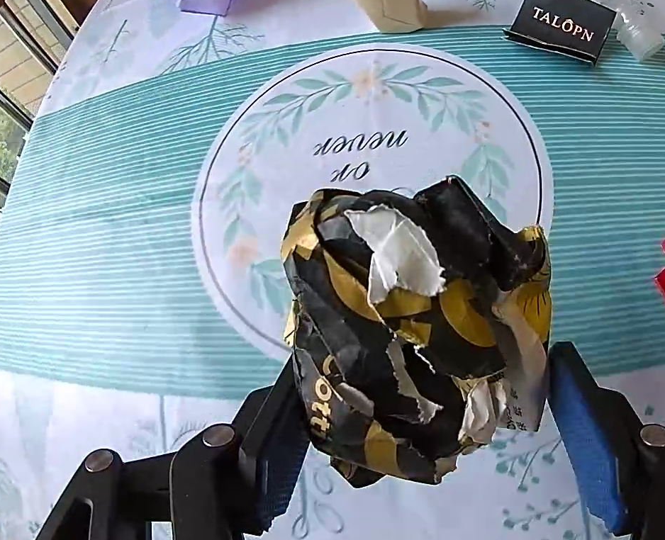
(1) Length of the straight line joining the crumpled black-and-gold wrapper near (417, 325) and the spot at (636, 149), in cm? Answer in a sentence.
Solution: distance from the crumpled black-and-gold wrapper near (417, 325) to the spot at (636, 149) is roughly 20.2 centimeters
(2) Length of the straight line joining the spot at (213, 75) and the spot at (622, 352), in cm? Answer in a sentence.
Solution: distance from the spot at (213, 75) to the spot at (622, 352) is roughly 30.9 centimeters
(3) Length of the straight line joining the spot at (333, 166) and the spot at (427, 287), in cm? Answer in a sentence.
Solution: distance from the spot at (333, 166) to the spot at (427, 287) is roughly 16.5 centimeters
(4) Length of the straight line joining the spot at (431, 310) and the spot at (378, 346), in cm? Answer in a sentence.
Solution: distance from the spot at (431, 310) to the spot at (378, 346) is roughly 1.3 centimeters
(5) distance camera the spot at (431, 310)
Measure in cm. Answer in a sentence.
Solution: In this image, the depth of the spot at (431, 310) is roughly 8.4 centimeters.
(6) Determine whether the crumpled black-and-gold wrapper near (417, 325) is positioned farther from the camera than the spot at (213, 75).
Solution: No
